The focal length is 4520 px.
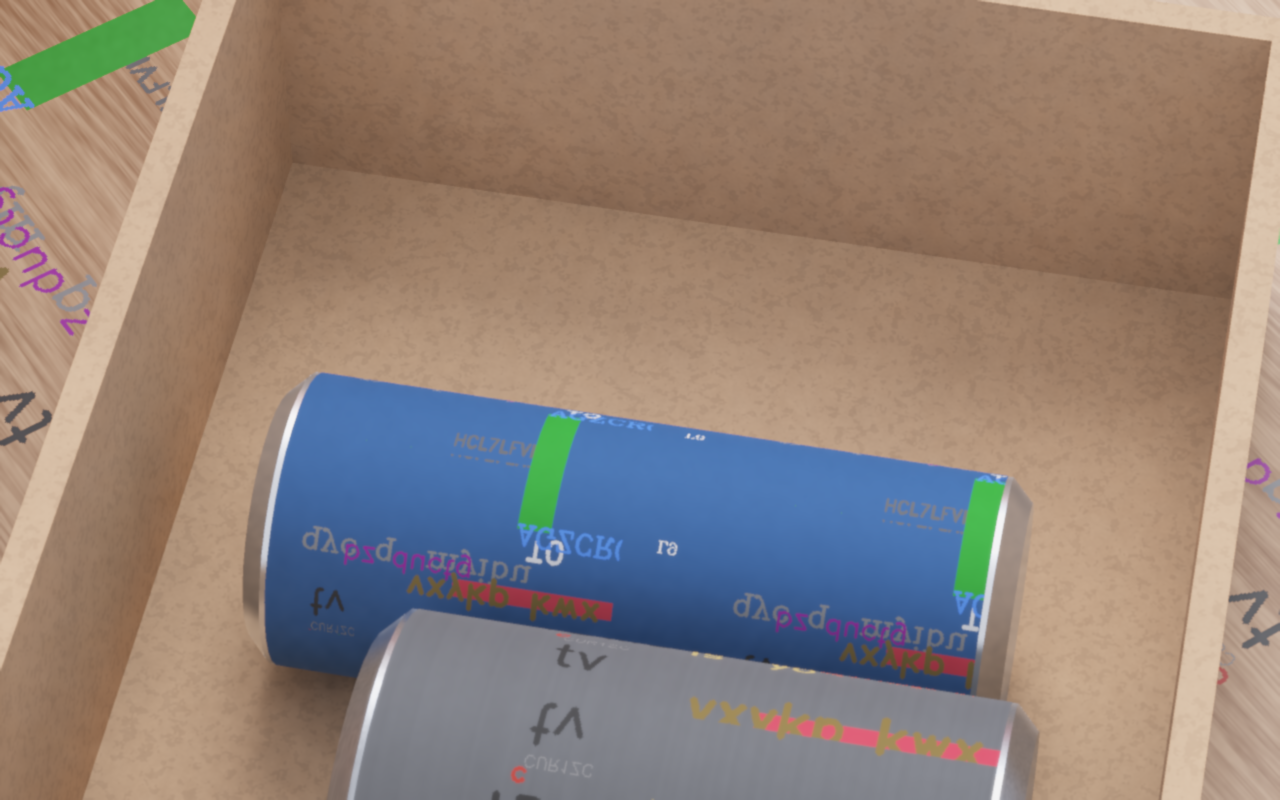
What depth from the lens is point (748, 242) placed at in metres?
0.89

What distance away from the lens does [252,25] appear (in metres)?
0.85

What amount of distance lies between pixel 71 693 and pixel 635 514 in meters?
0.10

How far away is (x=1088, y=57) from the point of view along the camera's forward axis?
836 millimetres

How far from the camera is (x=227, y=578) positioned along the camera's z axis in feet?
2.74

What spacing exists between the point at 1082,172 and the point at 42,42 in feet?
0.72

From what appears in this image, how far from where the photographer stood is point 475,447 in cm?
78.7

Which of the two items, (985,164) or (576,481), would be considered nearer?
(576,481)

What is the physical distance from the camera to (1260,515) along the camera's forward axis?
0.85 m

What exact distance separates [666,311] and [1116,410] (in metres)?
0.09

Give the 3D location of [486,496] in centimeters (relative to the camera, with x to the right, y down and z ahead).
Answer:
(-2.7, 1.7, 78.2)

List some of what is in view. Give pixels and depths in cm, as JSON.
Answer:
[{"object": "can", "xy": [624, 538], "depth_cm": 77.8}]

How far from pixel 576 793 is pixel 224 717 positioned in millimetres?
118

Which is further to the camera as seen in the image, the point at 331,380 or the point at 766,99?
the point at 766,99

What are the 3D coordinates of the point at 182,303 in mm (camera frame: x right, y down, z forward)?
(-83, -18, 824)

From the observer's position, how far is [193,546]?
84.0cm

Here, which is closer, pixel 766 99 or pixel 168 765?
pixel 168 765

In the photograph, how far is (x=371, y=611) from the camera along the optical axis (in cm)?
78.6
